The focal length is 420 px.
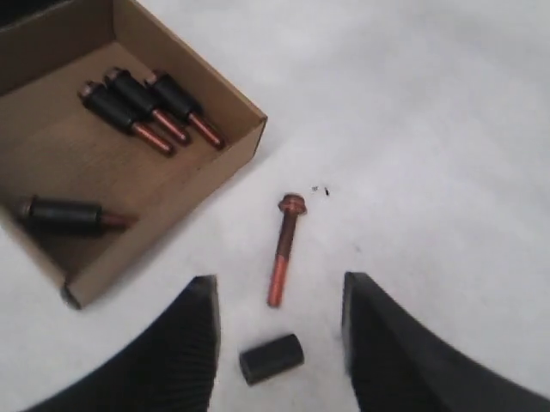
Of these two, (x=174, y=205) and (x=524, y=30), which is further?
(x=524, y=30)

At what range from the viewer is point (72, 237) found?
25.3cm

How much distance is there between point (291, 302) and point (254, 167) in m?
0.097

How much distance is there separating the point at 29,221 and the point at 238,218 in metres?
0.121

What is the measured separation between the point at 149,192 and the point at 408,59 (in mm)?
264

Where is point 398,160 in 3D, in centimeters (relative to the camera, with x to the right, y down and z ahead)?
(9.7, -2.1, 33.6)

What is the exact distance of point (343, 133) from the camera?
1.102 feet

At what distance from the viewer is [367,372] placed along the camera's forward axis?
0.312 feet

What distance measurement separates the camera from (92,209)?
24.7cm

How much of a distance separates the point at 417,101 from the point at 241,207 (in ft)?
0.623

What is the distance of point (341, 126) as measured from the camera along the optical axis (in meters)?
0.339

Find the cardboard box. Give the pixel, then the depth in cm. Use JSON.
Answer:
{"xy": [172, 206], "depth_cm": 23.9}

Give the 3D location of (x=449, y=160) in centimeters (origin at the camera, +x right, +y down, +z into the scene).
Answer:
(14.2, -2.3, 34.8)

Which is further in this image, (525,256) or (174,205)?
(525,256)

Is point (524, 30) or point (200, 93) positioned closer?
point (200, 93)

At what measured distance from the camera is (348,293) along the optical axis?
0.354ft

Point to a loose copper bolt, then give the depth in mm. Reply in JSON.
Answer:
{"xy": [284, 249], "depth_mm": 269}

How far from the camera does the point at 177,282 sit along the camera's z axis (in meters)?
0.256

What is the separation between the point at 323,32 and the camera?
1.258 ft

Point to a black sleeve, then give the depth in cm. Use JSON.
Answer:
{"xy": [271, 359], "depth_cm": 23.1}
